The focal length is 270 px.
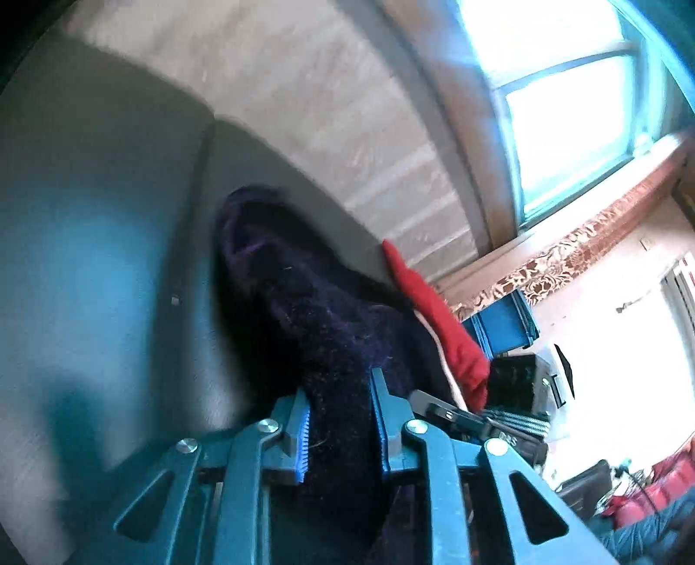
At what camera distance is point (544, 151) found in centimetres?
62.8

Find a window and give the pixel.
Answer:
(564, 108)

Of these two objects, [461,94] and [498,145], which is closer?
[461,94]

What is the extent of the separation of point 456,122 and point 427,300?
401 millimetres

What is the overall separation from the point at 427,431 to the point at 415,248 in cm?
75.7

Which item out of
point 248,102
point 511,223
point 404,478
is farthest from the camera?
point 511,223

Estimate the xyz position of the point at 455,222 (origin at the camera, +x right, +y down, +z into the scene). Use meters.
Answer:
(0.335, -0.238, 0.721)

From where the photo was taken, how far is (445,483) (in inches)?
2.07

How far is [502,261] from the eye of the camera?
85.3 cm

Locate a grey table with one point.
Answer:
(87,260)

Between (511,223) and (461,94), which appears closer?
(461,94)

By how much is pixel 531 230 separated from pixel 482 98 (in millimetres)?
614

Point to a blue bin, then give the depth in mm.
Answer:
(504, 326), 935 mm

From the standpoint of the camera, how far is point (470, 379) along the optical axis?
0.509 meters

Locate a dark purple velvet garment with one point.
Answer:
(303, 304)

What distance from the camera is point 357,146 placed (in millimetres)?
452

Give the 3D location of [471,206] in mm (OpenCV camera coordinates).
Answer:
(373, -278, 676)

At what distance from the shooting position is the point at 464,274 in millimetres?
939

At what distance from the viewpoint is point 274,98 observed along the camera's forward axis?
327 millimetres

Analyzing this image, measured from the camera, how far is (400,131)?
44.2 cm

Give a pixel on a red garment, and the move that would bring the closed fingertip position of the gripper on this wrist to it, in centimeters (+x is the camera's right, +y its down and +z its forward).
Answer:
(434, 317), offset (19.6, -0.4, 42.0)

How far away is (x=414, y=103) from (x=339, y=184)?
0.232 m
